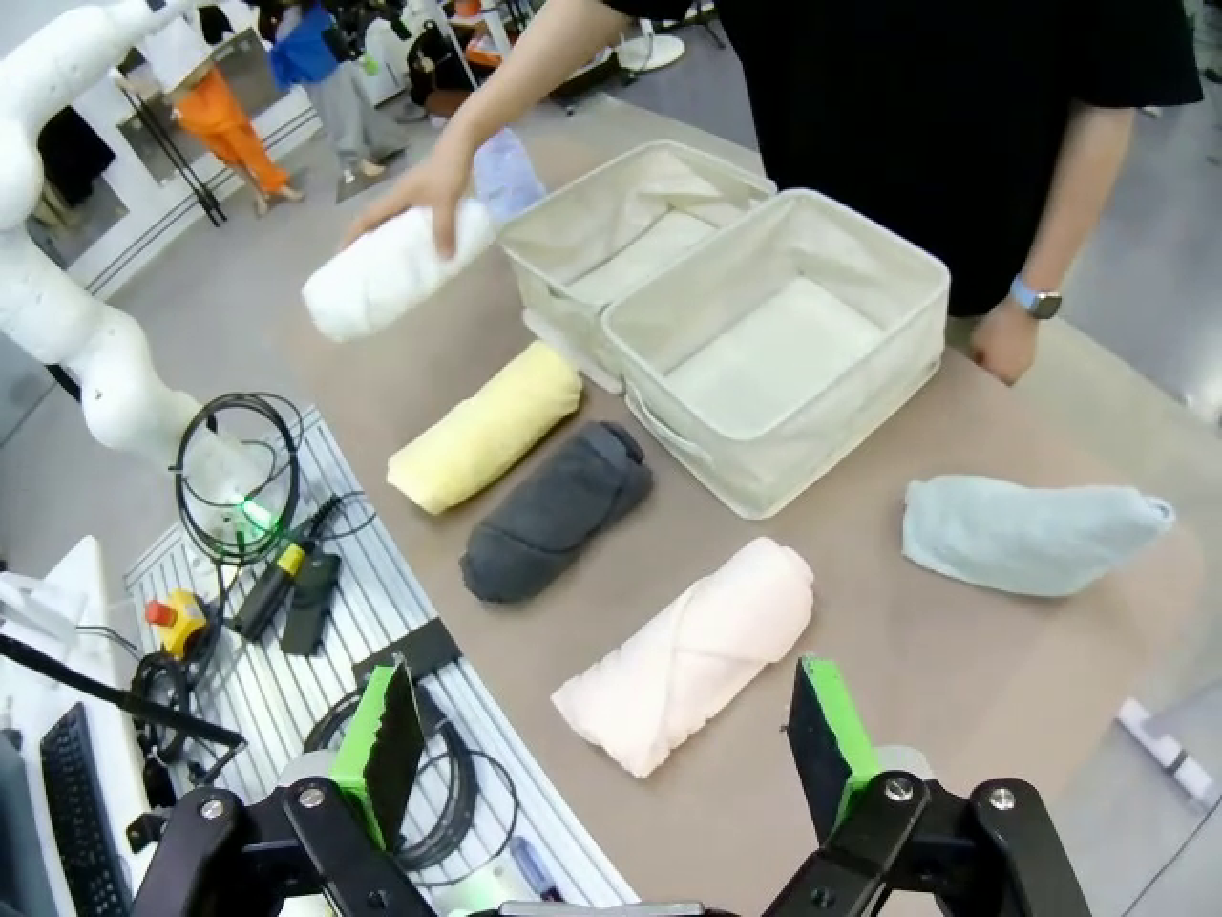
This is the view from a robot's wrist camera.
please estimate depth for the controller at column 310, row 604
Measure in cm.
It's roughly 89.3 centimeters from the lens.
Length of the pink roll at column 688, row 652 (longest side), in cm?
22.1 centimeters or so.
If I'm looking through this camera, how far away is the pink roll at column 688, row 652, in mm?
Looks like 514 millimeters.
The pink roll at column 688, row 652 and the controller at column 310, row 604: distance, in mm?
About 612 millimeters apart.
